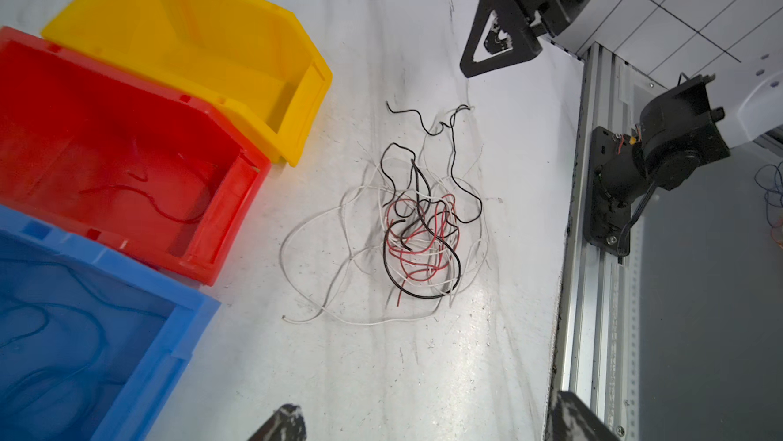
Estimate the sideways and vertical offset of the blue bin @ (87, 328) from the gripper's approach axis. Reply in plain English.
Move the gripper 24.8 centimetres left and 6.9 centimetres down.
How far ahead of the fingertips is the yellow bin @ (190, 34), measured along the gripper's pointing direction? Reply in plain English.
Looks like 30.6 centimetres.
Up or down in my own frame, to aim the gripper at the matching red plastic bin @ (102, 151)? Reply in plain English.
It's up.
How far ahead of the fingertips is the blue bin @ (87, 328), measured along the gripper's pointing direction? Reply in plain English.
Looks like 11.5 centimetres.
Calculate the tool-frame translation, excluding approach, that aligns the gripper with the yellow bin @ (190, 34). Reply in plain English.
Move 22.8 centimetres left and 13.1 centimetres up.
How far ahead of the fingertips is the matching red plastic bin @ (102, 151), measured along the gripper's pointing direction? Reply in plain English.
Looks like 21.1 centimetres.
